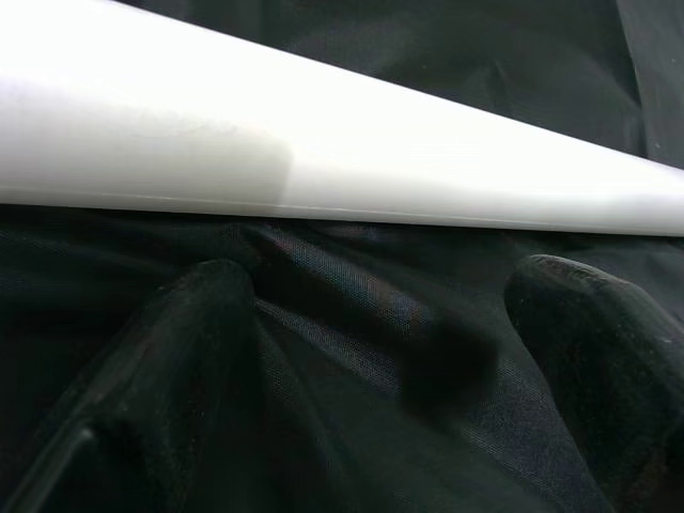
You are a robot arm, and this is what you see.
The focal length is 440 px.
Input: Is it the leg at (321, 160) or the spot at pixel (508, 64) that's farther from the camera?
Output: spot at pixel (508, 64)
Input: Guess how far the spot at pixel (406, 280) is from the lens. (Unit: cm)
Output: 12.3
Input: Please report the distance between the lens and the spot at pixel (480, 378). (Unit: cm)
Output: 12.1
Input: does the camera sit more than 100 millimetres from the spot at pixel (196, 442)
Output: no
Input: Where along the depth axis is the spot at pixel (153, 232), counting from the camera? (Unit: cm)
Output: 9.5
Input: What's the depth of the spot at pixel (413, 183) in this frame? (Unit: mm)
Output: 105
